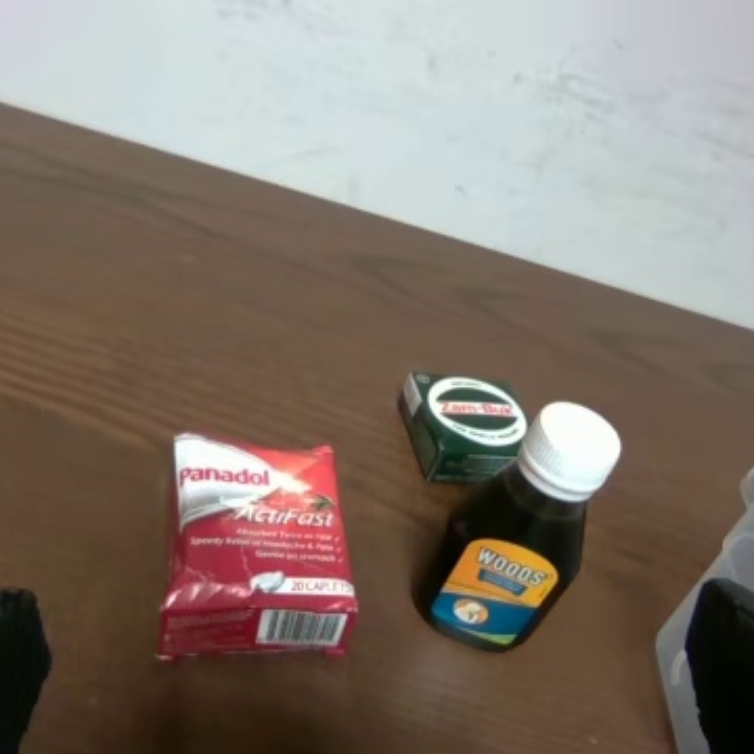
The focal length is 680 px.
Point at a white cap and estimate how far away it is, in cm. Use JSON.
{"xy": [570, 442], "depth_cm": 22.3}
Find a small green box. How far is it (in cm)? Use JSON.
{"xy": [463, 417], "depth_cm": 35.9}
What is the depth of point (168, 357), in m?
0.385
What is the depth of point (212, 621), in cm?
23.9
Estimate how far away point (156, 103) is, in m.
0.603
